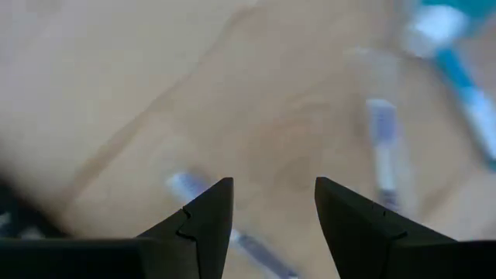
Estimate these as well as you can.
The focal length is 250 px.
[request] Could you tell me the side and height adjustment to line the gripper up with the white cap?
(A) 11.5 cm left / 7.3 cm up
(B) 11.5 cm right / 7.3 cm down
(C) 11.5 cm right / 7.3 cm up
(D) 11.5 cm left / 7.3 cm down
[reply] (C) 11.5 cm right / 7.3 cm up
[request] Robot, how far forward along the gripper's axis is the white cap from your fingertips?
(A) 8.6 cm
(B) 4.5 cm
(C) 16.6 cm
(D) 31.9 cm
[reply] (A) 8.6 cm
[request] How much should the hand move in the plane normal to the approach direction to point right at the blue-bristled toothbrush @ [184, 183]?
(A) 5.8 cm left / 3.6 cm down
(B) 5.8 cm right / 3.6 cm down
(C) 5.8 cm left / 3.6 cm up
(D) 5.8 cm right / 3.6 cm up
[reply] (A) 5.8 cm left / 3.6 cm down
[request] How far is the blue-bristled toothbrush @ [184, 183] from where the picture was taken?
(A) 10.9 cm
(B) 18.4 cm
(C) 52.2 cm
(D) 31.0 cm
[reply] (B) 18.4 cm
